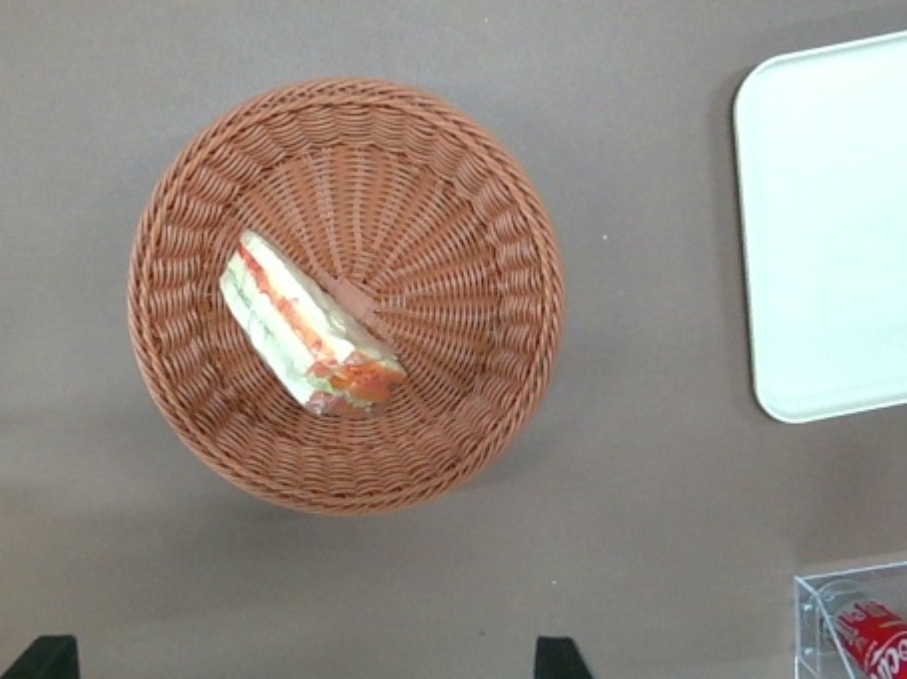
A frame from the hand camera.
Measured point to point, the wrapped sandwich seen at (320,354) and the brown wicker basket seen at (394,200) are 152 mm apart.
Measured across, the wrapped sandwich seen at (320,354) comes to 58 mm.
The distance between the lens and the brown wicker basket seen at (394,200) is 546 mm.
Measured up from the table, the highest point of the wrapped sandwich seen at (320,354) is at 131 mm.
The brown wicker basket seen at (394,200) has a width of 287 mm.
